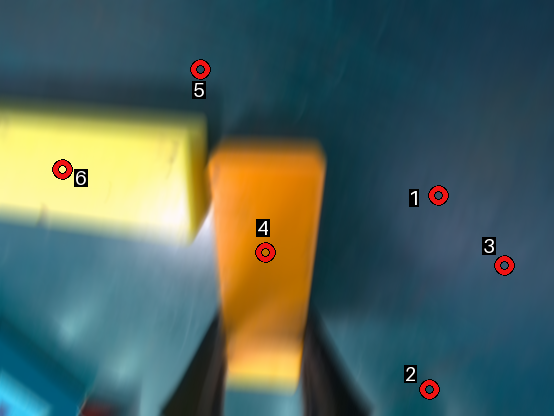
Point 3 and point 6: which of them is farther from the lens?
Point 3
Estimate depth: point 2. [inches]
4.4 inches
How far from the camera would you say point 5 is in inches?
2.3 inches
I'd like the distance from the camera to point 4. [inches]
2.7 inches
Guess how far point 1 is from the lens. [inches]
2.9 inches
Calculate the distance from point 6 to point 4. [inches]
2.3 inches
